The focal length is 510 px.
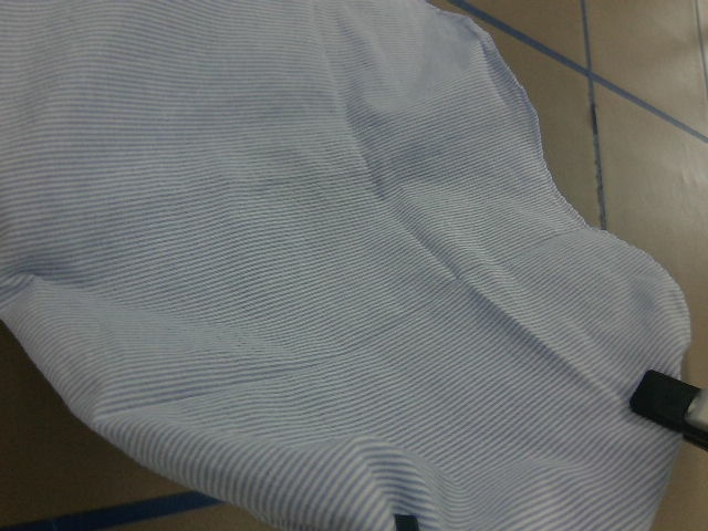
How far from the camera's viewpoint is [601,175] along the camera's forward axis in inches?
21.99

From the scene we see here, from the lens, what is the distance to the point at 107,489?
24.6 cm

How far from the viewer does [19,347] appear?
0.724 feet

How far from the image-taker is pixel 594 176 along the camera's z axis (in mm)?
549

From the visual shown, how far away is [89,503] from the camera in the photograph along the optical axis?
0.240 m

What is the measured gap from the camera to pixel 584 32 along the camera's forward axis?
59.5 cm

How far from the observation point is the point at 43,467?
23.1 centimetres

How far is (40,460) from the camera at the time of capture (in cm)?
23.0
